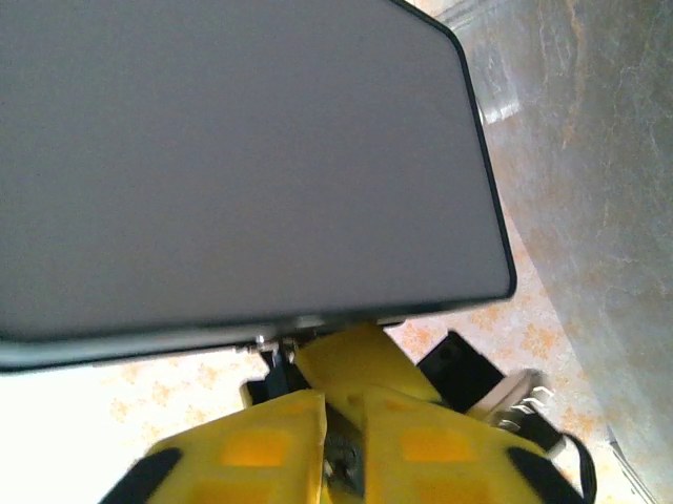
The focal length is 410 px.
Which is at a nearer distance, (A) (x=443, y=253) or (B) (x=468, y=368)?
(A) (x=443, y=253)

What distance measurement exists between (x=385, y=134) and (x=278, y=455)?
9.4cm

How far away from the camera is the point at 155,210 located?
0.263 ft

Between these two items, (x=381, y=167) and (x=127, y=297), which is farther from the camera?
(x=381, y=167)

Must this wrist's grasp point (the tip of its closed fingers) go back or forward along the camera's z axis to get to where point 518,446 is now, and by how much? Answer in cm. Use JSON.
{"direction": "back", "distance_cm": 2.9}

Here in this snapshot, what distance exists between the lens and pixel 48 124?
7.1 cm

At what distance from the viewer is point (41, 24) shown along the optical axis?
74 millimetres

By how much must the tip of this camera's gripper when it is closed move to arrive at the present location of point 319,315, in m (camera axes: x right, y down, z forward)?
(-0.006, -0.019, 0.005)

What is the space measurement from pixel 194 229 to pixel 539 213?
1.300 feet

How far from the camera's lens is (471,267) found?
142 millimetres

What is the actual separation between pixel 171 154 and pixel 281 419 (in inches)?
2.23

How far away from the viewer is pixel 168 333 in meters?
0.077

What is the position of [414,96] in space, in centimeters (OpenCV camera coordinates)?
(2.5, -5.2, 14.1)

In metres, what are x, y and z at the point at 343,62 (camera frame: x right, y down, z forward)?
(0.001, -0.055, 0.121)

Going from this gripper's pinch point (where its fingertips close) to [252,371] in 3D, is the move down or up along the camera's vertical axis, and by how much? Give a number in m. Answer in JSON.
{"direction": "down", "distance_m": 0.207}

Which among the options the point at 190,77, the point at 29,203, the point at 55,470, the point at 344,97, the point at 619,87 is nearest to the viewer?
the point at 29,203

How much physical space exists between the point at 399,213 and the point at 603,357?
0.405m

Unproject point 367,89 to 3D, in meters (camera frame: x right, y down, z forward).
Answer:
(0.008, -0.048, 0.125)

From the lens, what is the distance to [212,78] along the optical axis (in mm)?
93

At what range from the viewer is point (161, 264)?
0.257ft

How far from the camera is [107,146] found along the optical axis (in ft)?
0.253

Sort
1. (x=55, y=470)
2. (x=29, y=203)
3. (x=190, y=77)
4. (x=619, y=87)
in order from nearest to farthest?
(x=29, y=203), (x=190, y=77), (x=619, y=87), (x=55, y=470)

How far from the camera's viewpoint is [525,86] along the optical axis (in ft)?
0.921

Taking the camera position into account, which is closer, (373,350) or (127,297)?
(127,297)

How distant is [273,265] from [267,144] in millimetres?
29

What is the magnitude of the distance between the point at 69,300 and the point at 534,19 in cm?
25.0

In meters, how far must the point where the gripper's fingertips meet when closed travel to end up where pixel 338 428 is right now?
0.014
